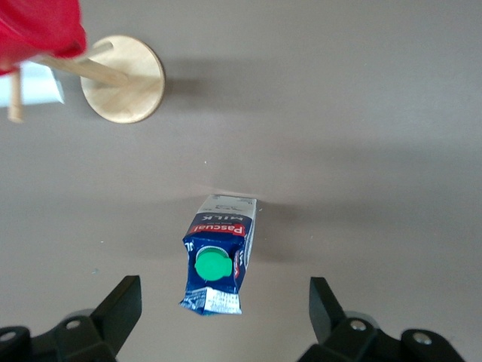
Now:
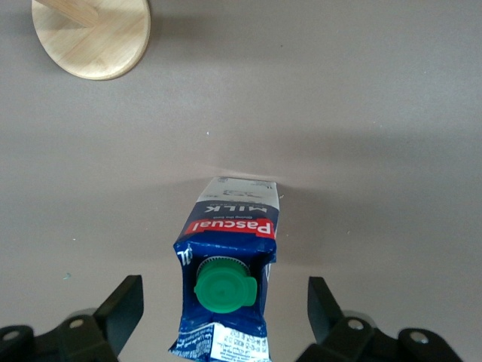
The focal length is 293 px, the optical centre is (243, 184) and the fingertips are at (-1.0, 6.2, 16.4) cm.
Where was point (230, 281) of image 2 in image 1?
[216, 261]
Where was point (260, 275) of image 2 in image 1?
[234, 257]
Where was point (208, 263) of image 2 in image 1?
[203, 250]
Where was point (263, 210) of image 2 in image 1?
[240, 218]
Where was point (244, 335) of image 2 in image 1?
[224, 294]
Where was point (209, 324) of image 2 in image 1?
[204, 288]
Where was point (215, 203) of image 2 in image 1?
[209, 214]
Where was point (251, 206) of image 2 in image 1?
[233, 216]
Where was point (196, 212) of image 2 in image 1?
[196, 220]
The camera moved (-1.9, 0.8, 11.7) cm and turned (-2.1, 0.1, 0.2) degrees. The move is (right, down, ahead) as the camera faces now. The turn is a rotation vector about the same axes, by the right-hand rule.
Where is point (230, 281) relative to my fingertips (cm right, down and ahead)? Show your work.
In image 1: (216, 261)
Lens distortion: small
Corrected for the turn = (216, 261) rotated by (2.1, -0.1, -0.2) degrees = (216, 250)
Disparity in y = 250 - 281 = -31 px
Pixels from centre = 250 - 184 = 66 px
Depth = (focal length * move down - pixels from centre * move ahead) / disparity = (293 * 0.8 - 66 * 11.7) / (-31) = (234.4 - 772.2) / (-31) = -537.8 / (-31) = 17.3 cm
Right of the camera = (x - centre x) * depth / focal length = (230 - 243) * 17.3 / 293 = -0.8 cm
Down from the camera = (y - centre y) * depth / focal length = (281 - 184) * 17.3 / 293 = 5.7 cm
From the fingertips = (right, down, depth) - fingertips = (-0.8, 5.7, 17.3) - (-1.0, 6.2, 16.4) = (0.2, -0.5, 0.9) cm
Would the fingertips close on that exact spot? maybe
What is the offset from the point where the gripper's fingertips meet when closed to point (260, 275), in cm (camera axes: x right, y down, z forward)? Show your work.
In image 1: (234, 257)
Lens distortion: small
Corrected for the turn = (234, 257) rotated by (2.1, -0.1, -0.2) degrees = (234, 246)
Disparity in y = 246 - 275 = -29 px
Pixels from centre = 246 - 184 = 62 px
Depth = (focal length * move down - pixels from centre * move ahead) / disparity = (293 * 0.8 - 62 * 11.7) / (-29) = (234.4 - 725.4) / (-29) = -491 / (-29) = 16.9 cm
Right of the camera = (x - centre x) * depth / focal length = (260 - 243) * 16.9 / 293 = 1.0 cm
Down from the camera = (y - centre y) * depth / focal length = (275 - 184) * 16.9 / 293 = 5.2 cm
From the fingertips = (right, down, depth) - fingertips = (1.0, 5.2, 16.9) - (-1.0, 6.2, 16.4) = (2.0, -1.0, 0.5) cm
Would the fingertips close on that exact spot? maybe
